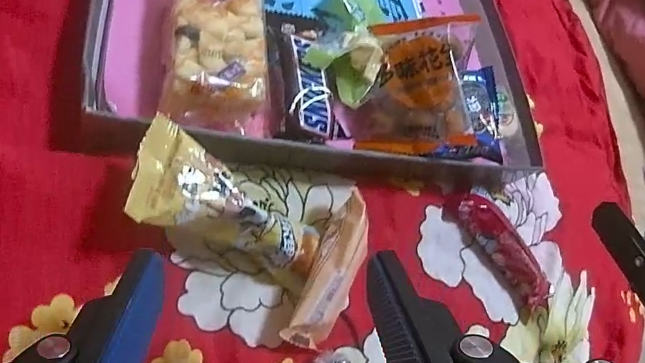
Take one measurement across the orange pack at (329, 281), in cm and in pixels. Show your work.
True span: about 7.4 cm
Endpoints: (301, 346), (364, 202)
Apparent span = sqrt((364 - 301)^2 + (346 - 202)^2) = 157 px
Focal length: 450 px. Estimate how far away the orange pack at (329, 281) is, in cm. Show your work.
Distance = focal length * true span / apparent span = 450 * 7.4 / 157 = 21.2 cm
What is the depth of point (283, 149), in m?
0.204
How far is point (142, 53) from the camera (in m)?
0.218
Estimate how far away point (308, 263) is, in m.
0.203
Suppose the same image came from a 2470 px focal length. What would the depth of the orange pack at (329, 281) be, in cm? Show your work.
Distance = focal length * true span / apparent span = 2470 * 7.4 / 157 = 116.4 cm
